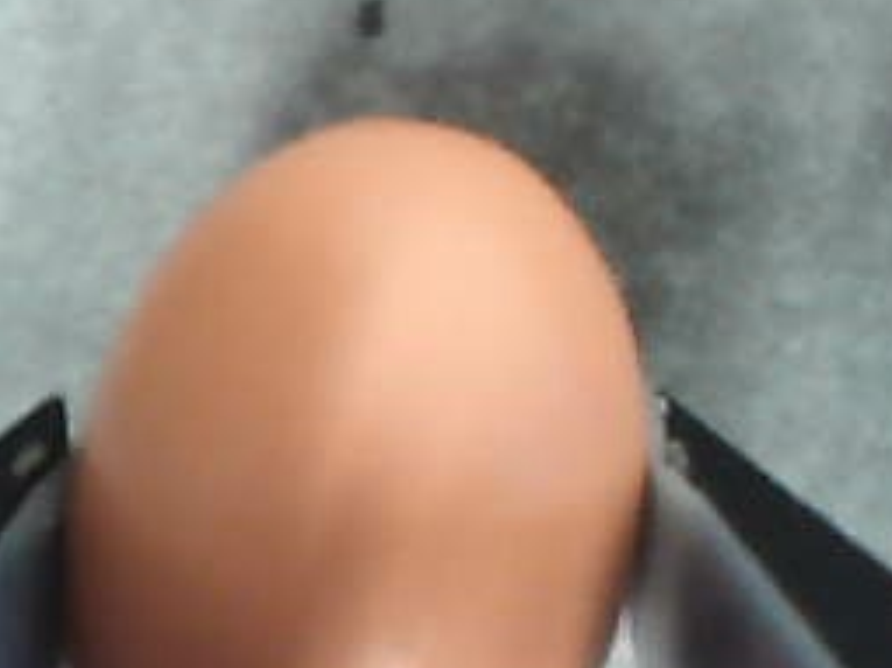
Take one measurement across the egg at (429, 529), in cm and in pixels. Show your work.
True size ≈ 3.9 cm
Endpoints: (79, 459), (628, 569)
Apparent size = √((628 - 79)² + (569 - 459)²) = 560 px
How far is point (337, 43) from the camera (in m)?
0.143
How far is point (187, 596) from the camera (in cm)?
10.0
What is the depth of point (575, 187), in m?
0.141
